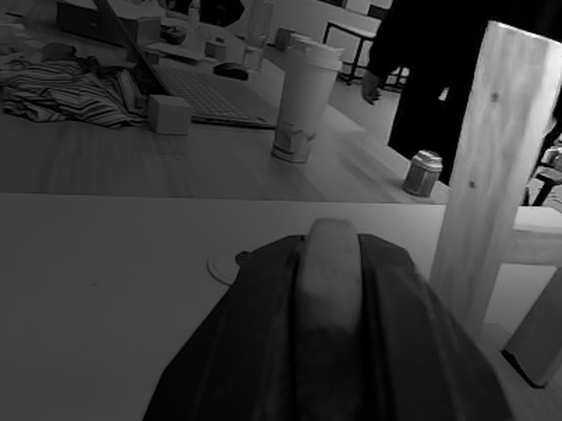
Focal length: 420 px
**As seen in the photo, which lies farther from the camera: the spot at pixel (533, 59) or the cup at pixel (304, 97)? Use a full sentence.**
In terms of distance to the camera, between the spot at pixel (533, 59) and the cup at pixel (304, 97) the larger belongs to the cup at pixel (304, 97).

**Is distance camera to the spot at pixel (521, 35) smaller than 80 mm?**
No

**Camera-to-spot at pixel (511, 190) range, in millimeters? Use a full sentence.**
From where the picture was taken, the spot at pixel (511, 190) is about 207 mm away.

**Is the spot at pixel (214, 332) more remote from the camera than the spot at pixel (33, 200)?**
No

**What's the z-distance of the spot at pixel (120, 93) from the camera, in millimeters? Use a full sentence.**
The estimated depth of the spot at pixel (120, 93) from the camera is 670 mm.

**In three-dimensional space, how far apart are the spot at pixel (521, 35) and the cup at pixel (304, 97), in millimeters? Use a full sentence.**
distance from the spot at pixel (521, 35) to the cup at pixel (304, 97) is roughly 448 mm

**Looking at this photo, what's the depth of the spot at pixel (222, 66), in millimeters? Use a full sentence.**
The estimated depth of the spot at pixel (222, 66) from the camera is 1121 mm.

